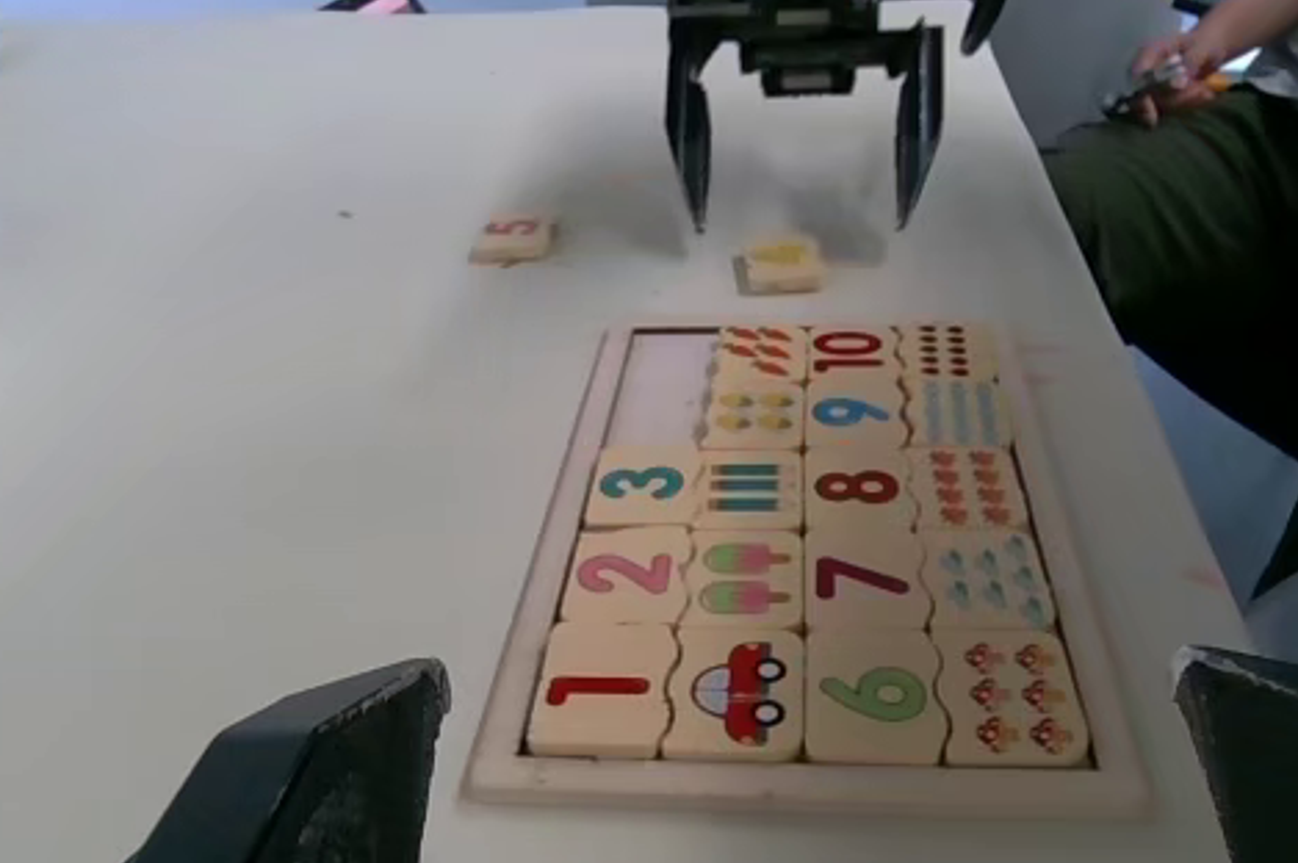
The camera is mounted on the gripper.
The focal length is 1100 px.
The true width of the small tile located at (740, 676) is 0.027 m.
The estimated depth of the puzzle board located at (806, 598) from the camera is 0.252 m.
